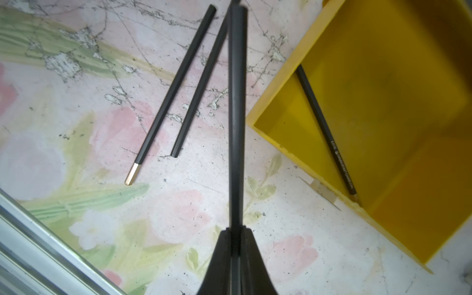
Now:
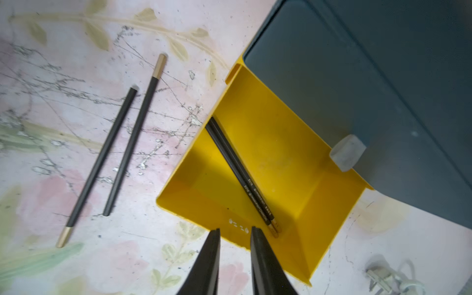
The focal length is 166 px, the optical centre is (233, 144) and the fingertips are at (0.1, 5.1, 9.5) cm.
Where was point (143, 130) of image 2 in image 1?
[218, 61]
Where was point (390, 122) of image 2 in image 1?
out of view
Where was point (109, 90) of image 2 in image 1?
[185, 9]
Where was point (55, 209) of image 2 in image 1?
[124, 144]
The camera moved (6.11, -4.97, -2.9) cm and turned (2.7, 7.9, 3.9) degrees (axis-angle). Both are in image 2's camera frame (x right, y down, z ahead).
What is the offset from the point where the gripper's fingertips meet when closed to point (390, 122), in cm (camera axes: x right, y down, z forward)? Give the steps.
In image 1: out of view, so can't triangulate
Depth by eye ≈ 8.1 cm
Right of the camera = (x − centre x) × depth / focal length = (390 − 233) × 8.1 / 166 = 7.7 cm
Down from the camera = (y − centre y) × depth / focal length = (122 − 144) × 8.1 / 166 = -1.1 cm
From the fingertips = (right, down, depth) − fingertips = (7.7, -1.1, 8.1) − (0.1, 5.1, 9.5) = (7.6, -6.2, -1.4) cm
If I closed now, would that point be between the fingertips? no
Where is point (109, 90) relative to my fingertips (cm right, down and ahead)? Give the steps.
In image 1: (185, 9)
Lens distortion: small
With the camera's turn undone = (185, 9) rotated by (-2.7, -7.9, -3.9) degrees = (152, 19)
Disparity in y = 19 − 90 = -71 px
Pixels from centre = 19 − 144 = -125 px
Depth = (focal length × move down − pixels from centre × move ahead) / disparity = (166 × (-4.97) − (-125) × (-2.9)) / (-71) = (-825.02 − 362.5) / (-71) = -1187.52 / (-71) = 16.7 cm
Right of the camera ≈ -12.6 cm
Down from the camera ≈ -5.1 cm
From the fingertips = (right, down, depth) − fingertips = (-12.6, -5.1, 16.7) − (0.1, 5.1, 9.5) = (-12.7, -10.2, 7.2) cm
If I closed now, would that point be between the fingertips? no
